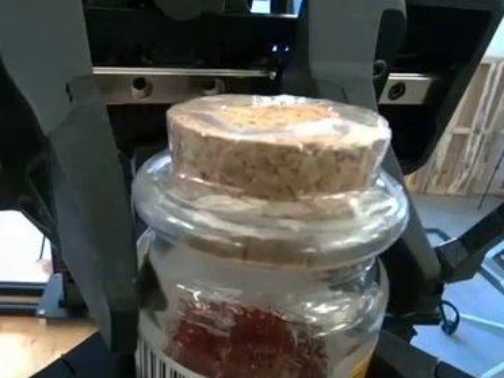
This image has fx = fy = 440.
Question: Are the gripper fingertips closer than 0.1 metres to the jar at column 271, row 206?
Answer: yes

